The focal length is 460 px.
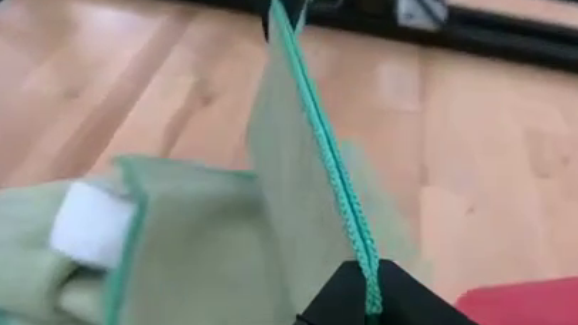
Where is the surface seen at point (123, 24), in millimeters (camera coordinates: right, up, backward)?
(-160, 132, -471)

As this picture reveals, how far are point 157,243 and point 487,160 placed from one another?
267 mm

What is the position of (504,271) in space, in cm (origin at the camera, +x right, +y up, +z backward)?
(14.3, -7.2, -29.0)

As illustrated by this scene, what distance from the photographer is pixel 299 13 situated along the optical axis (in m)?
0.230

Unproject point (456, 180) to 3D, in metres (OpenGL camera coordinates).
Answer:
(0.130, -0.014, -0.349)

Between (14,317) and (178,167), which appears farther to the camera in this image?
(178,167)

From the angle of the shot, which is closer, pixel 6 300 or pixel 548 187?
pixel 6 300

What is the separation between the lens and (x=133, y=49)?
44.2cm

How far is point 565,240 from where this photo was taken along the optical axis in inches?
12.31

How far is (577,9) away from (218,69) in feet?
1.544

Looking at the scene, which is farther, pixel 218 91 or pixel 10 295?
pixel 218 91

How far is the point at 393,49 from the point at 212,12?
19.3 centimetres

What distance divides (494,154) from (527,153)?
3.2cm

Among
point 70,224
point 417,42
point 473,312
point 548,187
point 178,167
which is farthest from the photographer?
point 417,42

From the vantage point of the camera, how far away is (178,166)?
1.011 feet

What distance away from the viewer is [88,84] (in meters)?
0.400

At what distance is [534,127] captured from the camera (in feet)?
1.327

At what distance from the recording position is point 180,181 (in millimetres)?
276

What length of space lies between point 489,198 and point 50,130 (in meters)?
0.332

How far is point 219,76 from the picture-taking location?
0.422 m

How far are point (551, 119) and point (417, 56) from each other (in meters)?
0.144

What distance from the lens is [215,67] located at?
432 mm

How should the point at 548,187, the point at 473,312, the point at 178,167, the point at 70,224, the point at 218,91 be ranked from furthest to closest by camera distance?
the point at 218,91, the point at 548,187, the point at 178,167, the point at 70,224, the point at 473,312
